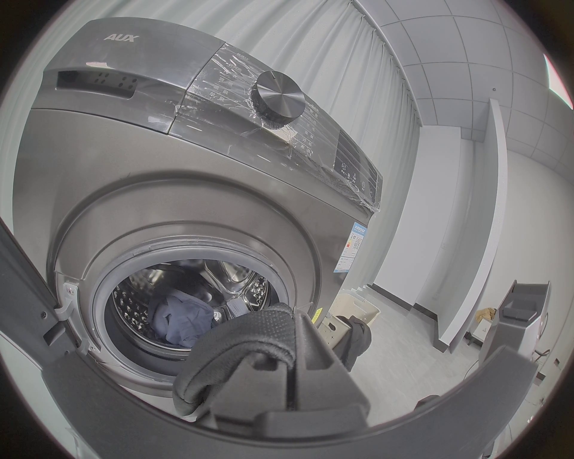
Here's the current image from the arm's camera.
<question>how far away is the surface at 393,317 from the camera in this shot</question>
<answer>1375 mm.</answer>
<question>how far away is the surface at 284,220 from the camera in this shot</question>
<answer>201 mm.</answer>
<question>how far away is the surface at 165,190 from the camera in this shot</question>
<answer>121 mm.</answer>
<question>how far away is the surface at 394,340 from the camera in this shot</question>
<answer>960 mm.</answer>
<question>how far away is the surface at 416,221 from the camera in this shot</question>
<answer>1794 mm.</answer>
